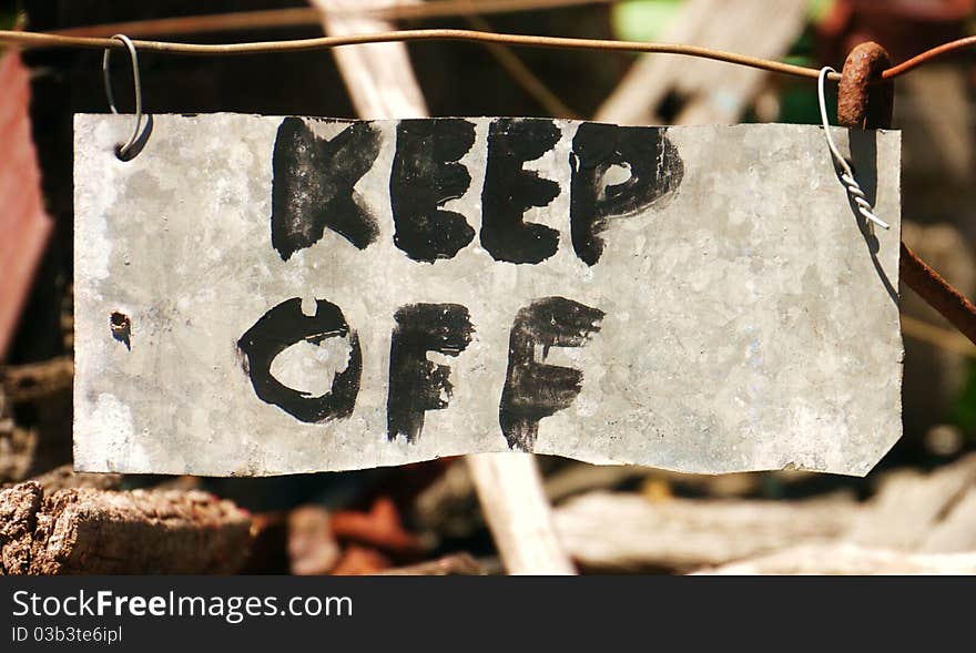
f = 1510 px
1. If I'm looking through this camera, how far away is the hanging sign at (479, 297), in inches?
Around 17.8 in.
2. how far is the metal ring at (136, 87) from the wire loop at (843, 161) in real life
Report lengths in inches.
I'd say 8.3 in.
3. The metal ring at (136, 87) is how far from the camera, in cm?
It's about 44.4 cm away.
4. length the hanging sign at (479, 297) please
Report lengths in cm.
That's around 24.4 cm.
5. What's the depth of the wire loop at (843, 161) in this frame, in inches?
Estimated at 17.7 in.
